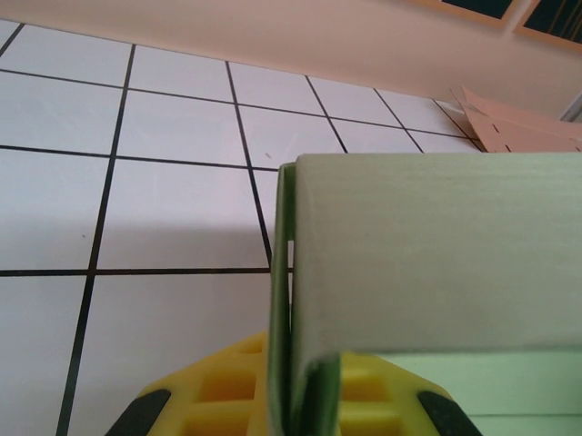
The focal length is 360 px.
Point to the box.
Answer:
[436, 253]

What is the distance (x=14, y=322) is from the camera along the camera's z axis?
6.32 inches

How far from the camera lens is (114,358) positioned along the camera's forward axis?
0.161m

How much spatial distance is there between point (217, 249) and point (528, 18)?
56.5 centimetres

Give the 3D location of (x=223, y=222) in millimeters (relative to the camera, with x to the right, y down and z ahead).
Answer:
(-44, 1, 239)

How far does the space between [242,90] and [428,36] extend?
0.949 ft

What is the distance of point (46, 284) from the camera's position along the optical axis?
176mm

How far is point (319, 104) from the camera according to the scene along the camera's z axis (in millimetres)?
404

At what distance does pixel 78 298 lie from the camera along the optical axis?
176 mm

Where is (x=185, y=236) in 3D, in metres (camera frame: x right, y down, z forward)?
(-0.064, 0.010, 0.221)

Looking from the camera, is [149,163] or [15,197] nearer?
[15,197]

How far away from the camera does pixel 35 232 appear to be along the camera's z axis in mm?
195

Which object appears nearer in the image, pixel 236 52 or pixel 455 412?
pixel 455 412

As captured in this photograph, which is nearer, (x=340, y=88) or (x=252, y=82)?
(x=252, y=82)

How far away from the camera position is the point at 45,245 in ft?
0.626

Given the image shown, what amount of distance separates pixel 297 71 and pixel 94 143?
11.94 inches

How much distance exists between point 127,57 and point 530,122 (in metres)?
0.548

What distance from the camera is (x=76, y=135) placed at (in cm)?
25.8
